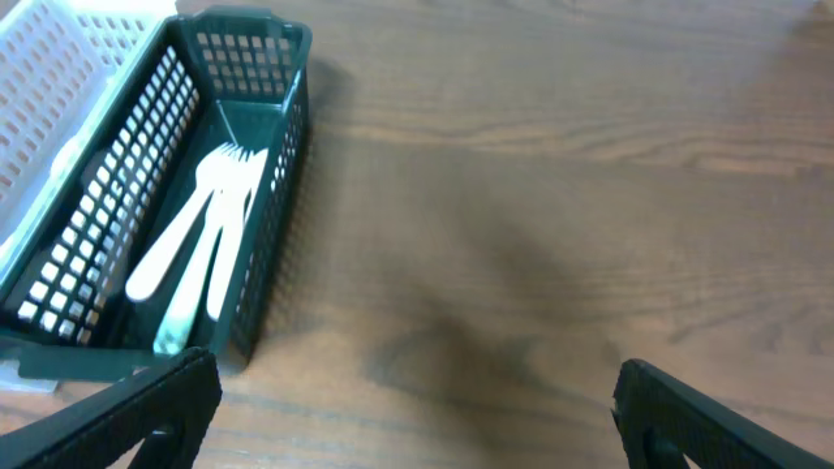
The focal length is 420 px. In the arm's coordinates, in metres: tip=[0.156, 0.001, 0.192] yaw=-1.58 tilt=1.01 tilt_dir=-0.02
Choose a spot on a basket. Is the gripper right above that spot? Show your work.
Basket: at (213, 91)
Where the gripper would land: (406, 466)
Error right in the image ≈ -0.195 m
Error up in the image ≈ 0.315 m
Image right, in the arm's axes = (cos(yaw), sin(yaw)) = (cos(-1.58), sin(-1.58)) = (-0.009, -1.000)
Image up, in the arm's axes = (-sin(yaw), cos(yaw)) = (1.000, -0.009)
Move = error right · image right + error up · image up = -0.195 · (-0.009, -1.000) + 0.315 · (1.000, -0.009) = (0.317, 0.192) m
Goal = tip + move = (0.156, 0.001) + (0.317, 0.192) = (0.473, 0.193) m
Distance to move = √(0.317² + 0.192²) = 0.371 m
Lined up (within 0.02 m)? 0.371 ≥ 0.02, so no
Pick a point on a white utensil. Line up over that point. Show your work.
White utensil: at (149, 272)
Where the gripper would land: (406, 466)
Error right in the image ≈ -0.195 m
Error up in the image ≈ 0.122 m
Image right, in the arm's axes = (cos(yaw), sin(yaw)) = (cos(-1.58), sin(-1.58)) = (-0.009, -1.000)
Image up, in the arm's axes = (-sin(yaw), cos(yaw)) = (1.000, -0.009)
Move = error right · image right + error up · image up = -0.195 · (-0.009, -1.000) + 0.122 · (1.000, -0.009) = (0.124, 0.194) m
Goal = tip + move = (0.156, 0.001) + (0.124, 0.194) = (0.280, 0.195) m
Distance to move = √(0.124² + 0.194²) = 0.230 m
Lined up already (within 0.02 m)? 0.230 ≥ 0.02, so no
